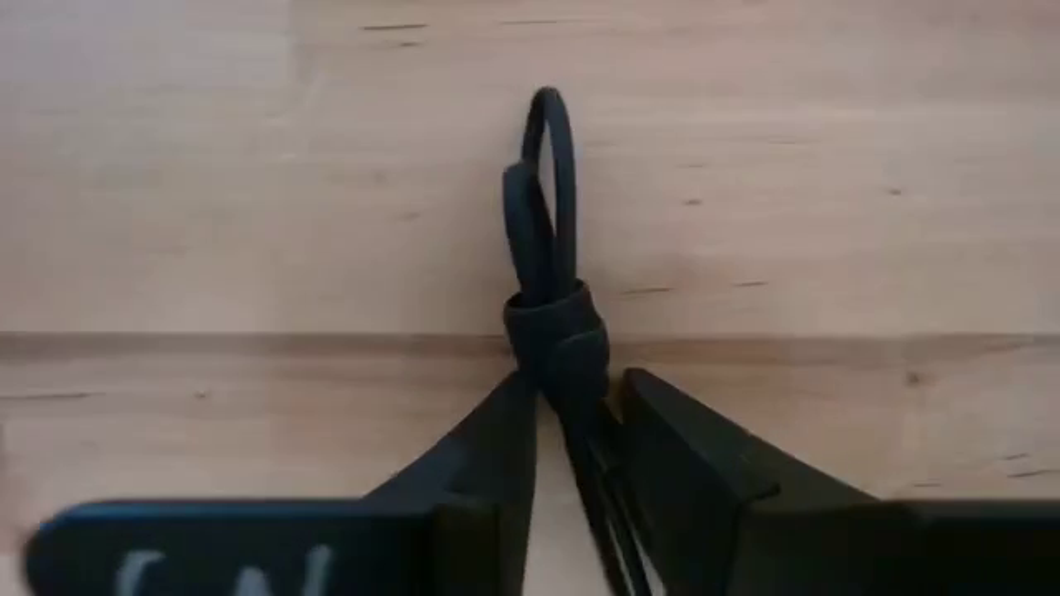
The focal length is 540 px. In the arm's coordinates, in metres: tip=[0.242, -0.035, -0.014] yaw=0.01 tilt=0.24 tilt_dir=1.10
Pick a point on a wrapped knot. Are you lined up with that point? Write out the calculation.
Wrapped knot: pixel (558, 341)
Going straight down, the gripper lands at: (584, 396)
Gap right in the image ≈ -0.008 m
Gap up in the image ≈ 0.015 m
Image right, in the arm's axes = (cos(yaw), sin(yaw)) = (cos(0.01), sin(0.01)) = (1.000, 0.010)
Image up, in the arm's axes = (-sin(yaw), cos(yaw)) = (-0.010, 1.000)
Move = gap right × image right + gap up × image up = -0.008 × (1.000, 0.010) + 0.015 × (-0.010, 1.000) = (-0.008, 0.015) m
New position = tip + move = (0.242, -0.035) + (-0.008, 0.015) = (0.234, -0.020) m
Distance to move = √((-0.008)² + 0.015²) = 0.017 m
Lined up (within 0.02 m)? 0.017 < 0.02, so yes
